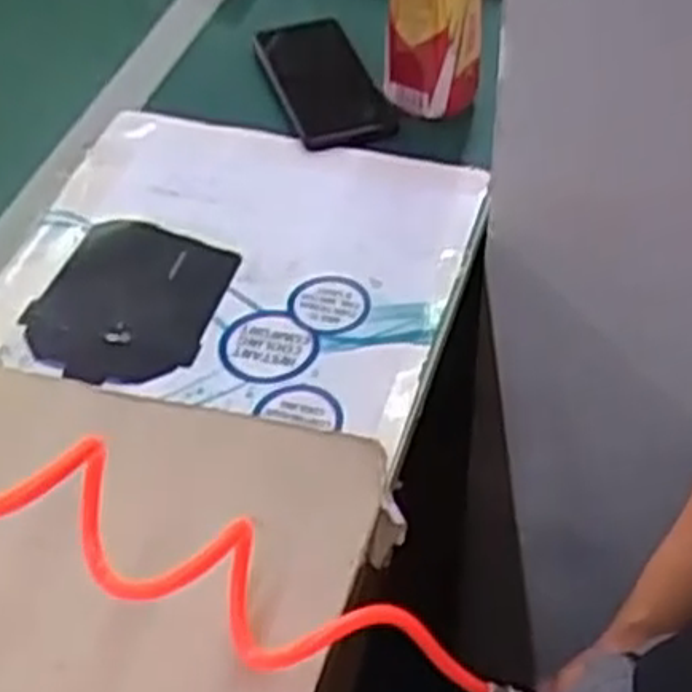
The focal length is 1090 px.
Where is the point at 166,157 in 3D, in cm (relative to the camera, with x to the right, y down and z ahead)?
(-13.6, -14.3, 84.8)

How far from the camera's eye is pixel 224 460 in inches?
25.22

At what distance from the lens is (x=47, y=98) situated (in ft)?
3.601

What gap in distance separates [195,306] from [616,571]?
48.7cm

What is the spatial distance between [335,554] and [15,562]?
0.569 feet

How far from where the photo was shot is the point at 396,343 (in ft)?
2.343

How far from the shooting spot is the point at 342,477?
0.634 metres

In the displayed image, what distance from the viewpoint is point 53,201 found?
83.5 centimetres

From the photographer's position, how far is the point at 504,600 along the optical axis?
97.4cm

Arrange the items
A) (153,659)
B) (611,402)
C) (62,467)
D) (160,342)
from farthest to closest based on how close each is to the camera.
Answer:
(611,402) → (160,342) → (153,659) → (62,467)

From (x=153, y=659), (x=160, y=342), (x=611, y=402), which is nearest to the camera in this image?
(x=153, y=659)

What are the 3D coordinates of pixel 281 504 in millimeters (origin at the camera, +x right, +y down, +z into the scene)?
(-37, 92, 631)

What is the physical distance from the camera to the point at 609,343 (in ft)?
2.826

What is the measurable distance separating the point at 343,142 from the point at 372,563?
1.214 ft

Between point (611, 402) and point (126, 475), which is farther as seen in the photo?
point (611, 402)

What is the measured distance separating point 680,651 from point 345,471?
224mm

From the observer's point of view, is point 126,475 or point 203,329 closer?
point 126,475

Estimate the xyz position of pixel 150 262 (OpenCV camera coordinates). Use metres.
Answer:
(-0.139, -0.059, 0.791)

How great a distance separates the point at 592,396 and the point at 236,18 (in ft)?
1.485

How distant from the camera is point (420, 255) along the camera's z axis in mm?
767

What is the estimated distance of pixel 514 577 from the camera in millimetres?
967

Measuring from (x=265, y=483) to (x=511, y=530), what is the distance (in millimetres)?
374

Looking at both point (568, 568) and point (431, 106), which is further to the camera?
point (568, 568)
